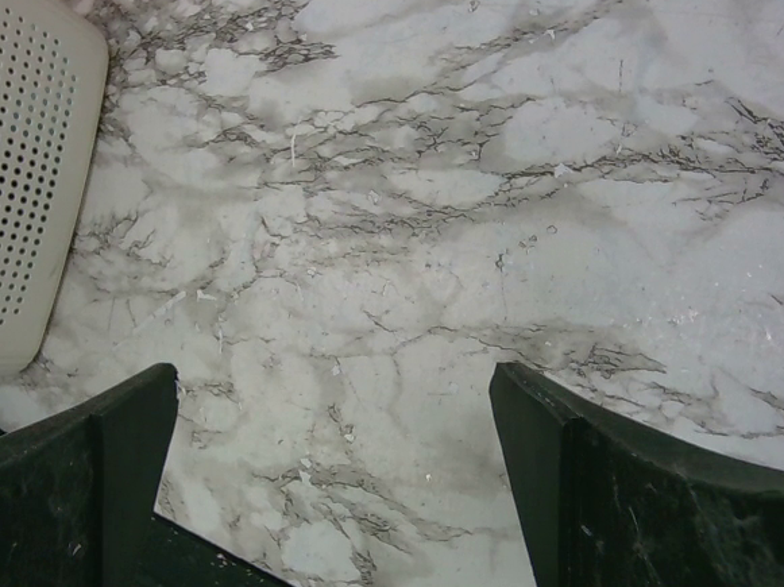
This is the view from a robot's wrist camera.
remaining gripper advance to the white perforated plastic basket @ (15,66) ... 32.3 centimeters.
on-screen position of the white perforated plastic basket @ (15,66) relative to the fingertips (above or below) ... Above.
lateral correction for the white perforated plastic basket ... Left: 25.3 centimeters.
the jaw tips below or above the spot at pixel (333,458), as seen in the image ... Above.
